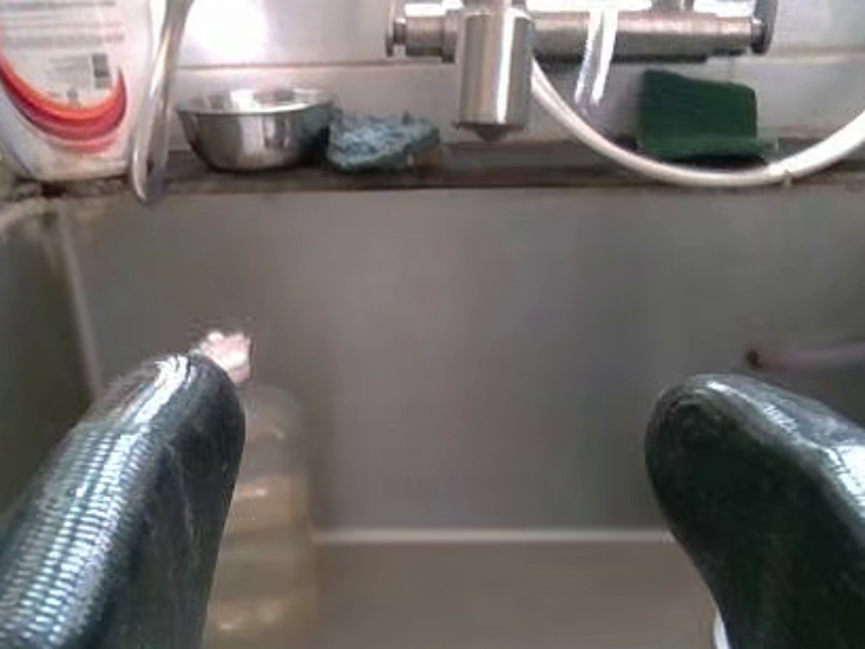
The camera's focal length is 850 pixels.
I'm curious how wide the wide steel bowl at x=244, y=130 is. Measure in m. 0.073 m
